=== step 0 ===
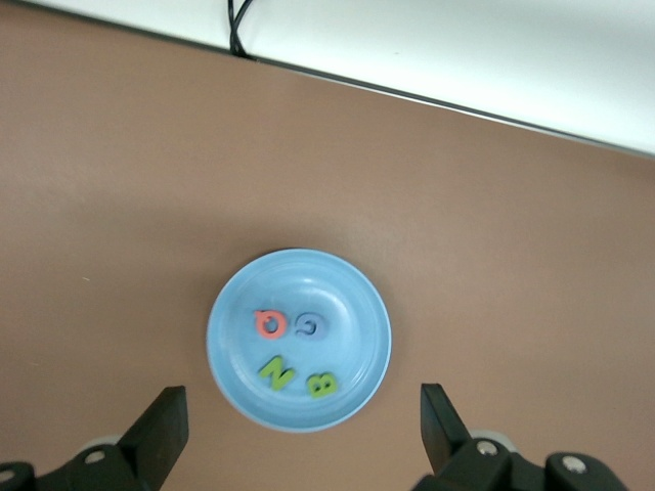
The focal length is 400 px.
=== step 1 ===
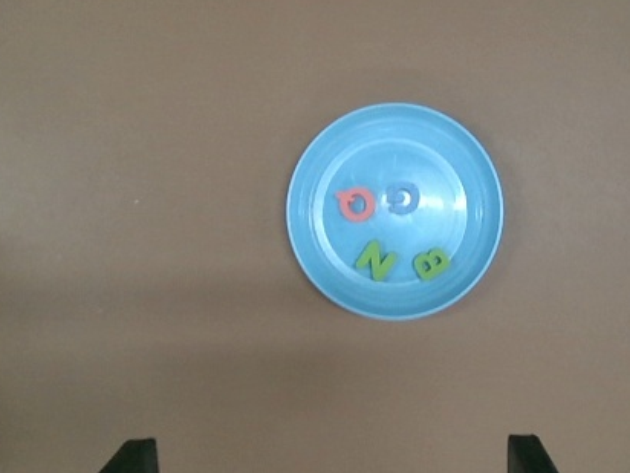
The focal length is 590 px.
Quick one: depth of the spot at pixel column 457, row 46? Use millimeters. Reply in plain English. Around 552 mm.
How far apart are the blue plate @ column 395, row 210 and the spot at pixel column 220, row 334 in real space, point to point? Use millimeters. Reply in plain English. The distance is about 206 mm.
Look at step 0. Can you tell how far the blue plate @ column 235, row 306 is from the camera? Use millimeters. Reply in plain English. Its depth is about 437 mm.
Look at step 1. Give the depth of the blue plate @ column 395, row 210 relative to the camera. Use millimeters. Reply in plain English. Its depth is about 552 mm.
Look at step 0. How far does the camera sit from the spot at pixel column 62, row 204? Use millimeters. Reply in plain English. Estimated at 447 mm.
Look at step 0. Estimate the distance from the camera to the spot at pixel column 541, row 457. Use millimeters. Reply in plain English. Roughly 455 mm from the viewpoint.
